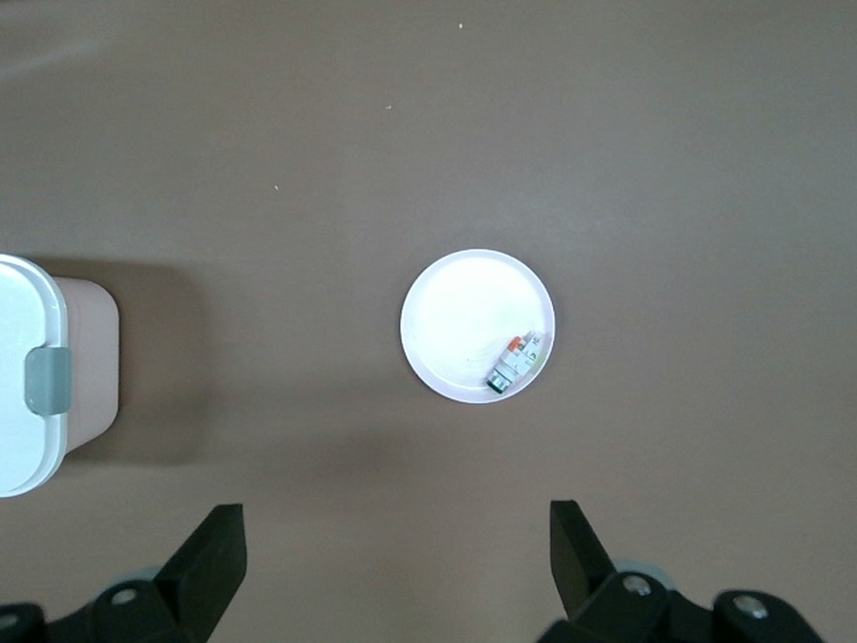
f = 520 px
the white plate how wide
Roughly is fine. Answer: around 0.18 m
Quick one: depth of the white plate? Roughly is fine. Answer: around 0.63 m
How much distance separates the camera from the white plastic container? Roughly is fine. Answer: around 0.50 m
